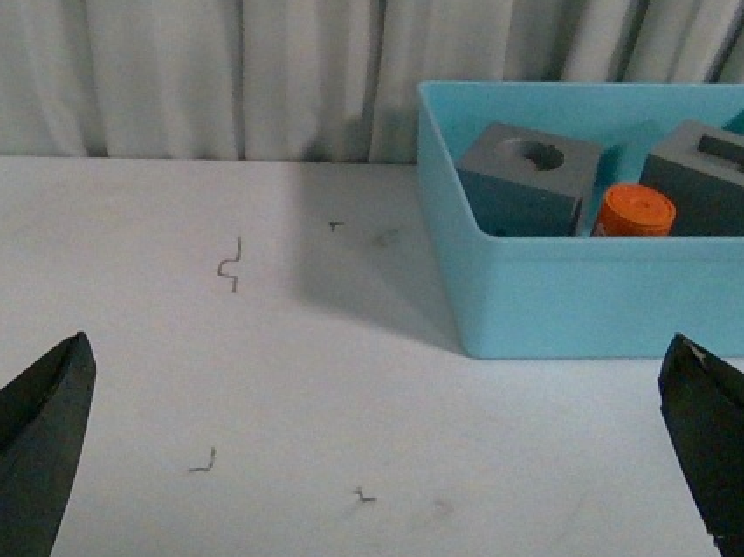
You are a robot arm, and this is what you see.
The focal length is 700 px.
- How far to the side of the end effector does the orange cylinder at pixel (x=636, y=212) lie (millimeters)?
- 218 millimeters to the right.
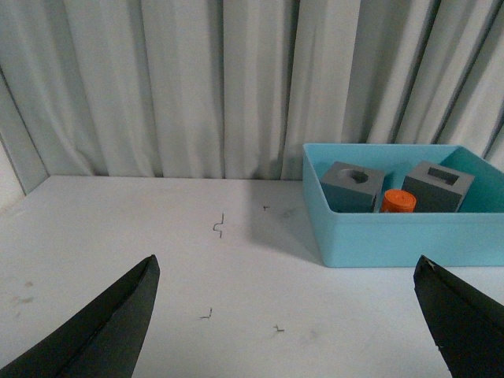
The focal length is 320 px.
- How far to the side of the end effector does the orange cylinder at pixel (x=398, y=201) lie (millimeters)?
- 210 millimeters to the right.
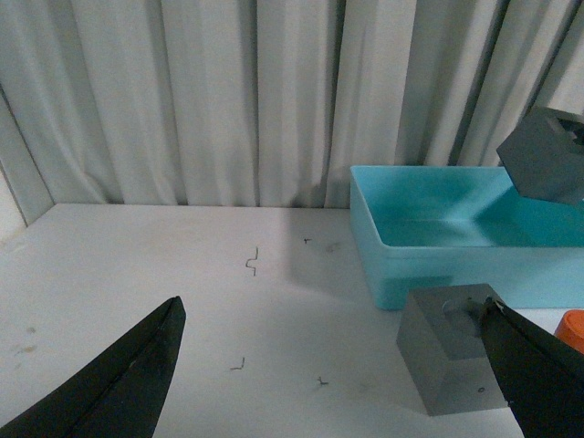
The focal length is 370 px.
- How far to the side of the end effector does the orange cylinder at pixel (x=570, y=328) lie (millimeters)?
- 246 millimeters to the right.
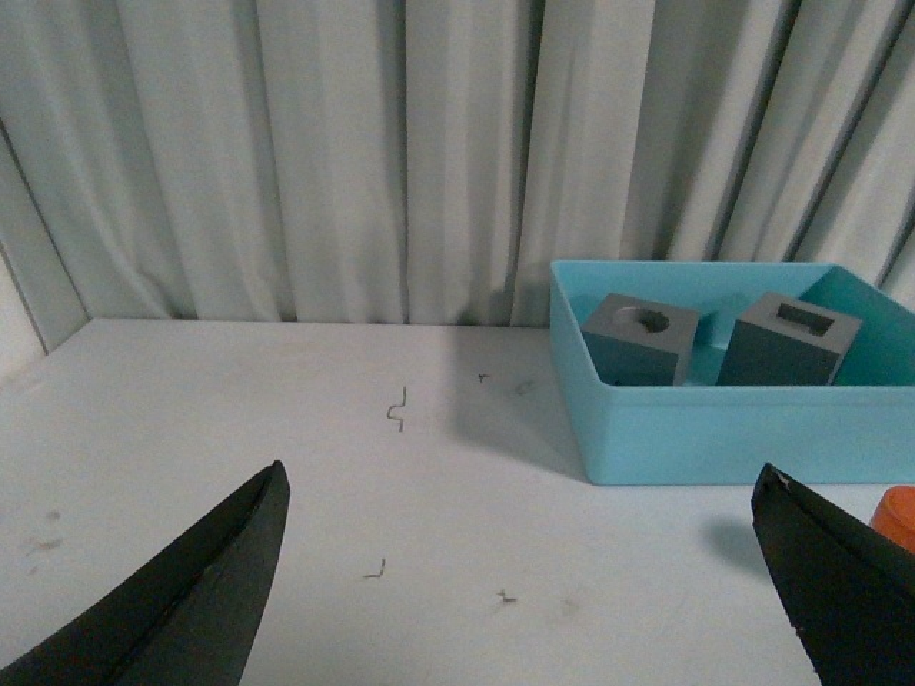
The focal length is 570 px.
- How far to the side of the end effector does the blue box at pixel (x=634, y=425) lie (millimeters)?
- 120 millimeters to the right.
